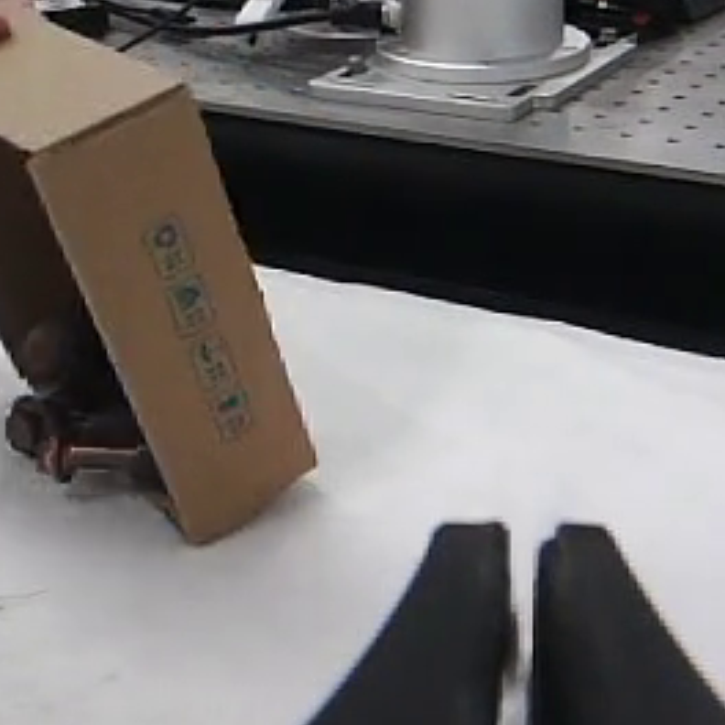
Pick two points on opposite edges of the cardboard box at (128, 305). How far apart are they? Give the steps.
Real size: about 17.5 cm
Endpoints: (12, 39), (228, 532)
Apparent size = sqrt((228 - 12)^2 + (532 - 39)^2) = 538 px
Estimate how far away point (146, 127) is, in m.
0.38
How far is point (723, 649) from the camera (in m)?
0.41
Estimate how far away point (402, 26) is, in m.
0.74
